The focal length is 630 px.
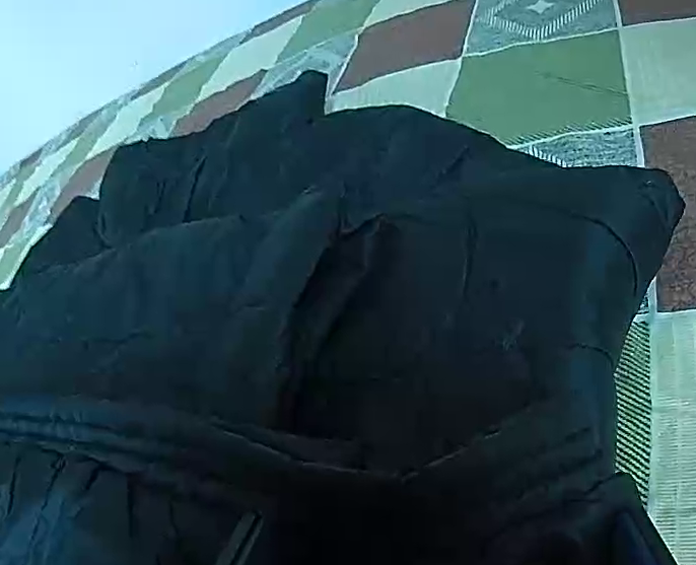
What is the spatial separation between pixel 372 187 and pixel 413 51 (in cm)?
18.3

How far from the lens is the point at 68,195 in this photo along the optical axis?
2.104 ft

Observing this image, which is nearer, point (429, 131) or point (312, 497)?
point (312, 497)

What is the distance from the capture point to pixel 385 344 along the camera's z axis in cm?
18.1

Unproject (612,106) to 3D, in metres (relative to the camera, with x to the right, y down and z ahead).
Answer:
(0.119, -0.086, 0.264)

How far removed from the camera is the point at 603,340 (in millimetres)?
153

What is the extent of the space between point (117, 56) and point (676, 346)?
2.910 feet

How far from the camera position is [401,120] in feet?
0.964

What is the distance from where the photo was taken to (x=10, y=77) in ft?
3.104

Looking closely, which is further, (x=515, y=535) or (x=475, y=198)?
(x=475, y=198)

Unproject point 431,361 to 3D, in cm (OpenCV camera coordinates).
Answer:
(2.3, 2.2, 17.0)

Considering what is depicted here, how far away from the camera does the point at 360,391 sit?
6.87 inches

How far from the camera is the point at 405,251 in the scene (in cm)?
20.0

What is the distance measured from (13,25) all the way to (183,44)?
0.347 metres

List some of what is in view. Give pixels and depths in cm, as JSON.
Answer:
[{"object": "jacket", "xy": [334, 297], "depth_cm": 19.7}]

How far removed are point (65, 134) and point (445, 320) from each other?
0.936 metres

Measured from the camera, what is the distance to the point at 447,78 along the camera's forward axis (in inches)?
14.05

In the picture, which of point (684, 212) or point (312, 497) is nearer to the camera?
point (312, 497)
